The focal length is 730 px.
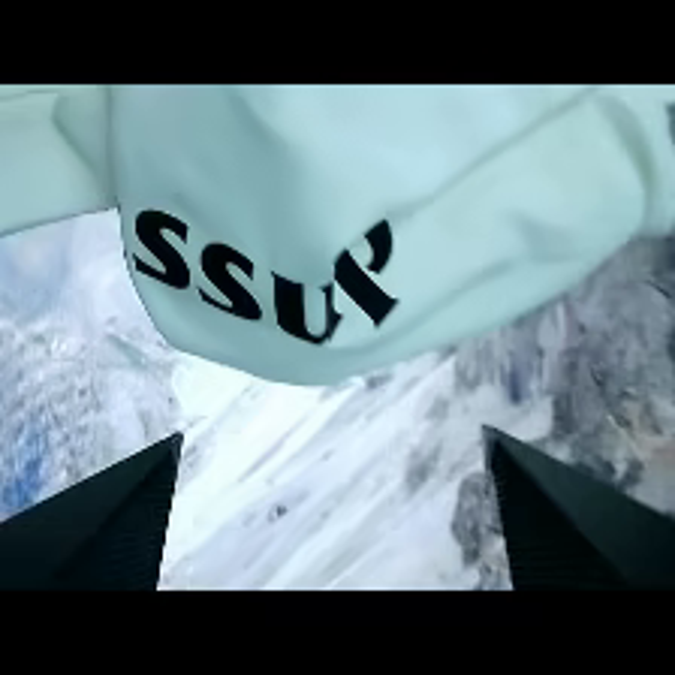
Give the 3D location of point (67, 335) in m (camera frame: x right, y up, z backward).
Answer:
(-0.114, 0.006, -0.335)

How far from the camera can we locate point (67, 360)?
1.096 ft

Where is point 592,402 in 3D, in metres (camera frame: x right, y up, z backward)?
(0.132, -0.025, -0.344)

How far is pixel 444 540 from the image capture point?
33.4cm

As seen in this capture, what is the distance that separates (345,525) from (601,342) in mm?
150

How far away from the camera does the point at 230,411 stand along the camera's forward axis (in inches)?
13.35

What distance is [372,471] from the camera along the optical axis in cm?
33.2

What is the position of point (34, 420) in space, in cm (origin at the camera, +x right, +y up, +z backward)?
(-12.8, -3.3, -33.1)

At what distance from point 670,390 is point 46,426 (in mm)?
295

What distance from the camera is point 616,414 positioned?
345 mm

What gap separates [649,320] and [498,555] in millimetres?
134

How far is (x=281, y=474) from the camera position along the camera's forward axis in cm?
33.8

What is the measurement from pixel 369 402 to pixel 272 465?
0.054 meters

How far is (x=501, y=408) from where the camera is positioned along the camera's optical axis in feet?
1.117

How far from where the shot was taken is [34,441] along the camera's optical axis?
0.328 metres

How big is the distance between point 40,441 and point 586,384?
0.839ft

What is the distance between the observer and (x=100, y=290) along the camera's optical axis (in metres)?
0.338

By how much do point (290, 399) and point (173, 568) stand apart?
9.3 centimetres
